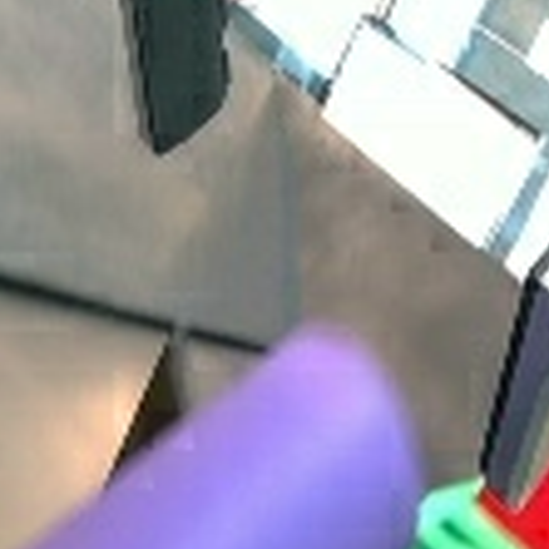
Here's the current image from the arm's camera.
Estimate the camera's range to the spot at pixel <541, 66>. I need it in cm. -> About 301.5 cm.
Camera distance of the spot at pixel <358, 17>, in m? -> Estimated at 3.260 m.
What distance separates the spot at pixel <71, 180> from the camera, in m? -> 0.453 m, roughly.
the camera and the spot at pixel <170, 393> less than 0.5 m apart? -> Yes.
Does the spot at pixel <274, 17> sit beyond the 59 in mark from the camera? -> Yes.
